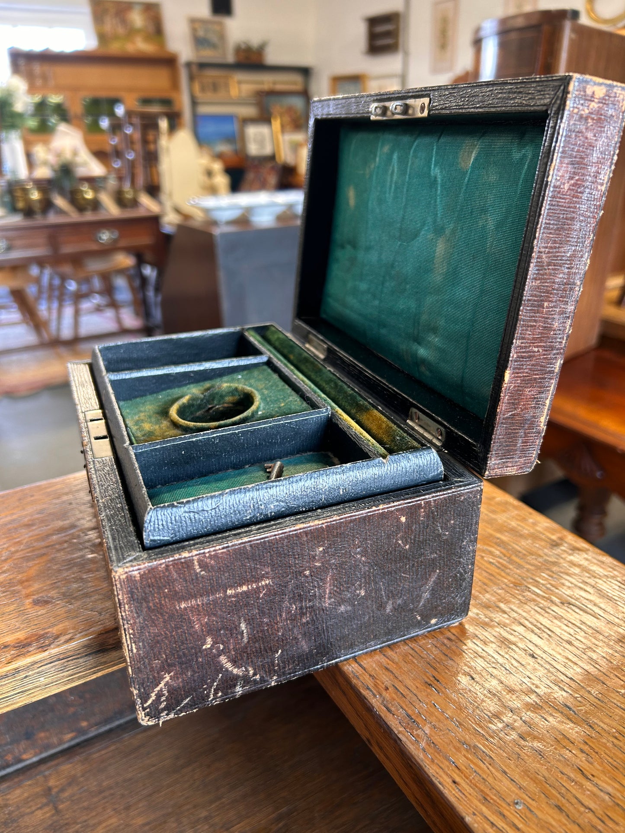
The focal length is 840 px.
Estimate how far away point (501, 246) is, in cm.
40.4
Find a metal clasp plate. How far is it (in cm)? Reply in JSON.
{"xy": [400, 109], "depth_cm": 43.5}
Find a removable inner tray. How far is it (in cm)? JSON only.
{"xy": [240, 454], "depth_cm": 43.2}
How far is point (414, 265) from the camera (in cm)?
47.6
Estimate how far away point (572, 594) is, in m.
0.46
